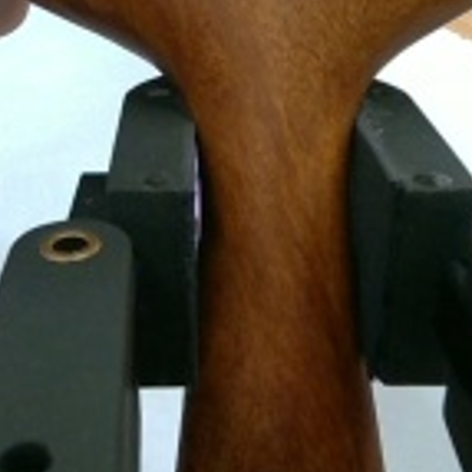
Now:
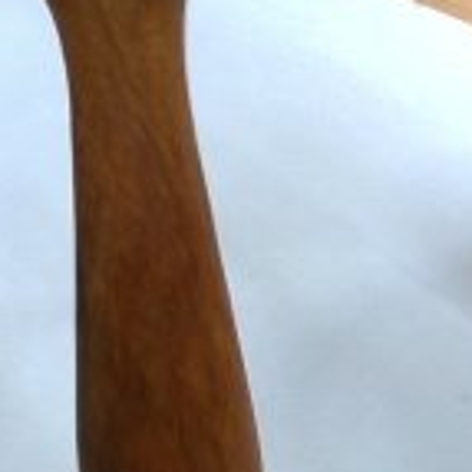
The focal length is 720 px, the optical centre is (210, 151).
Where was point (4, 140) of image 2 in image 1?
[68, 161]
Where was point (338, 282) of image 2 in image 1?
hidden
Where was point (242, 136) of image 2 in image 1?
hidden
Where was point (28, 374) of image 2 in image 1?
hidden
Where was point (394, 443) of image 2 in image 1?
out of view
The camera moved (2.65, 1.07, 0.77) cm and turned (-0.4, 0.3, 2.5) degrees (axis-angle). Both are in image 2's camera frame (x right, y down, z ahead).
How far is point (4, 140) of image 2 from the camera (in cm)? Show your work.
In image 1: (68, 161)
Lens distortion: small
Without the rotation = (68, 161) rotated by (0.4, -0.3, -2.5) degrees = (65, 162)
Shift in x = 65 - 4 = 61 px
Pixels from centre = 65 - 210 = -145 px
Depth = (focal length × move right - pixels from centre × move ahead) / shift = (720 × 2.65 - (-145) × 0.77) / 61 = (1908 - (-111.65)) / 61 = 2019.65 / 61 = 33.1 cm
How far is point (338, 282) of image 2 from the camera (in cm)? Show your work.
In image 1: hidden, so can't triangulate
Depth ≈ 26.6 cm
